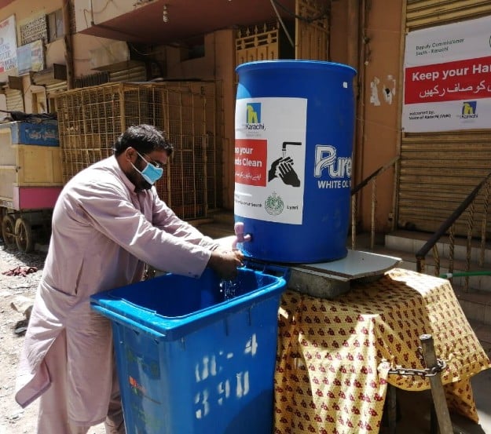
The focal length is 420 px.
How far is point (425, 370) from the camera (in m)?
1.511
